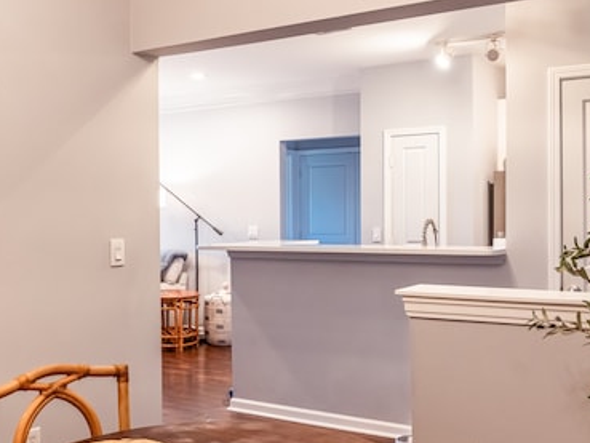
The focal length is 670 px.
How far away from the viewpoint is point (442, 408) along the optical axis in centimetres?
221

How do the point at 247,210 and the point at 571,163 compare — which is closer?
the point at 571,163

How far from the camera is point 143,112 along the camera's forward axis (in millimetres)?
3061

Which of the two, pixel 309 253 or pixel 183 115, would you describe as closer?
pixel 309 253

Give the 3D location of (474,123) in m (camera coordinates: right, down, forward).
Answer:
(1.44, -0.78, 5.33)

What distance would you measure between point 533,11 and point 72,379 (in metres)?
3.26

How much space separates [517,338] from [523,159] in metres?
2.07

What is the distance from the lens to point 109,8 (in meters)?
2.90

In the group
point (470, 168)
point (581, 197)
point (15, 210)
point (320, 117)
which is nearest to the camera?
point (15, 210)

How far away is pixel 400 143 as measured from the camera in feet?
18.5

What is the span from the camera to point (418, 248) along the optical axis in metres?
3.85

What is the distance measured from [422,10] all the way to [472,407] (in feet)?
4.46

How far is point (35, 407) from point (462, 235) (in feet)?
13.6

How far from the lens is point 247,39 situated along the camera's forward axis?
8.93 ft

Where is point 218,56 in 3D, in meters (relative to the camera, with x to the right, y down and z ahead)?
(-0.61, -1.33, 5.44)

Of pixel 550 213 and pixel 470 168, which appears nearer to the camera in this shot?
pixel 550 213

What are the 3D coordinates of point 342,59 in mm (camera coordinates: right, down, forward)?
(405, -1351, 5602)

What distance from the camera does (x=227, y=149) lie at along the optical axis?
24.2 ft

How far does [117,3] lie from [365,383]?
98.2 inches

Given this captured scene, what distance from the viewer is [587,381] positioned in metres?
1.96

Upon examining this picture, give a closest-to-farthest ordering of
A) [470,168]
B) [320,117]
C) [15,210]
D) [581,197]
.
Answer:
[15,210] < [581,197] < [470,168] < [320,117]

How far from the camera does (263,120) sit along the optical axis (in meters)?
7.12

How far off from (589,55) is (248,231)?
425 cm
